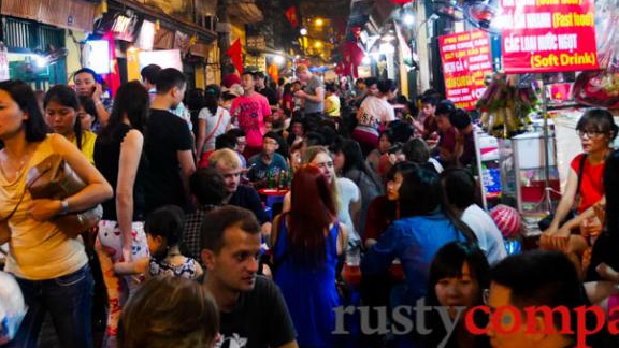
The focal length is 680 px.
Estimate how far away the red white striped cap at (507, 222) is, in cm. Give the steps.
Edge pixels: (498, 204), (518, 237)
Real size ≈ 34.4 cm
Size in the image = sqrt((518 - 498)^2 + (237 - 204)^2) = 39 px
Distance = focal length * real size / size in the image = 680 * 34.4 / 39 = 599.8 cm
